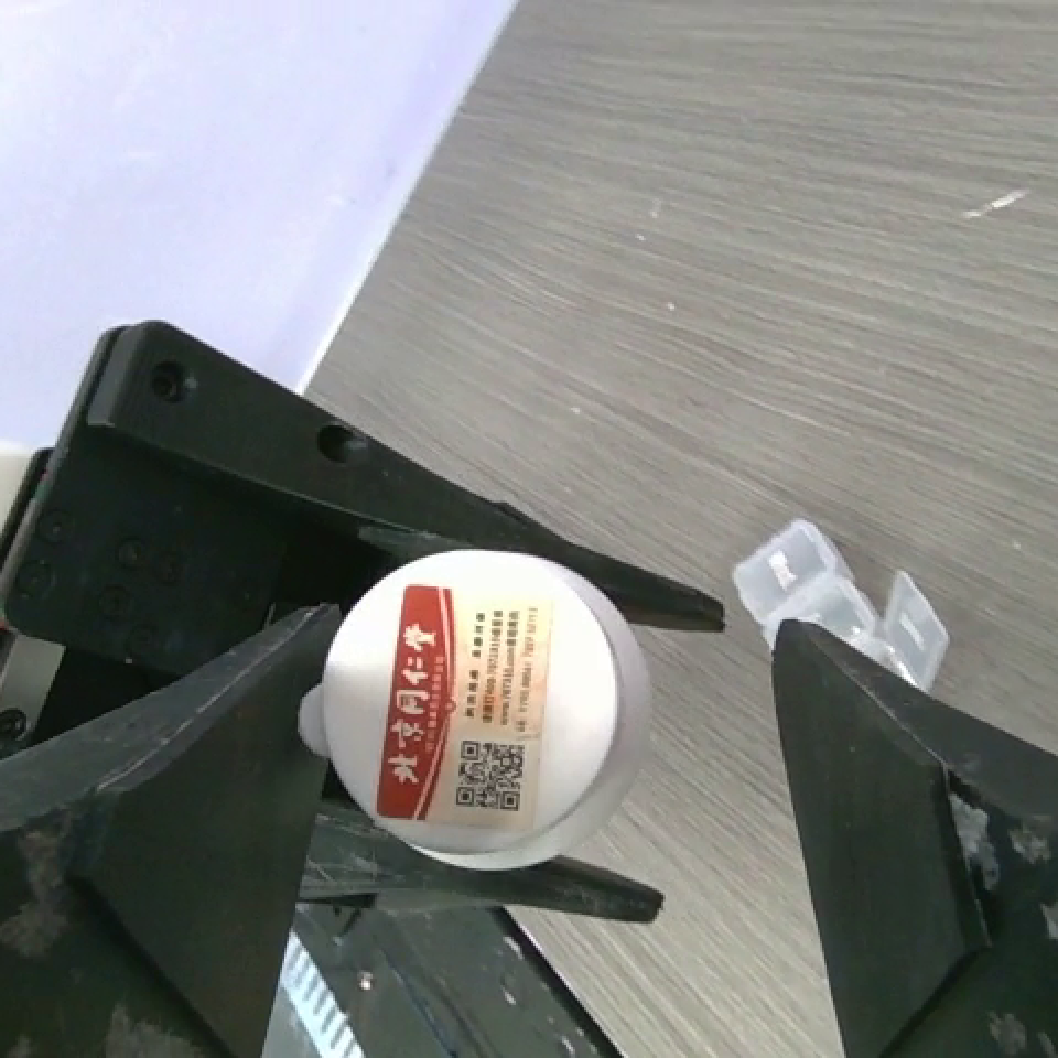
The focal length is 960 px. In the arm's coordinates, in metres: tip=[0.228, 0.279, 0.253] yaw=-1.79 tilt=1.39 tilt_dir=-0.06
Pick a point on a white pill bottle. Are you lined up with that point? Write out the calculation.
White pill bottle: pixel (477, 710)
Where the gripper would land if it went straight down: (1018, 826)
Gap right in the picture ~ 0.005 m, after correcting for the viewing angle (in raw pixels, the point is left of the landing spot)
Gap up in the picture ~ -0.016 m, after correcting for the viewing angle (in raw pixels, the point is above the landing spot)
Picture right, in the arm's axes = (cos(yaw), sin(yaw)) = (cos(-1.79), sin(-1.79)) = (-0.217, -0.976)
Picture up, in the arm's axes = (-sin(yaw), cos(yaw)) = (0.976, -0.217)
Move = gap right * picture right + gap up * picture up = 0.005 * (-0.217, -0.976) + (-0.016) * (0.976, -0.217) = (-0.017, -0.001) m
Goal = tip + move = (0.228, 0.279) + (-0.017, -0.001) = (0.211, 0.278) m
Distance to move = sqrt((-0.017)**2 + (-0.001)**2) = 0.017 m
Lined up (within 0.02 m)? 0.017 < 0.02, so yes
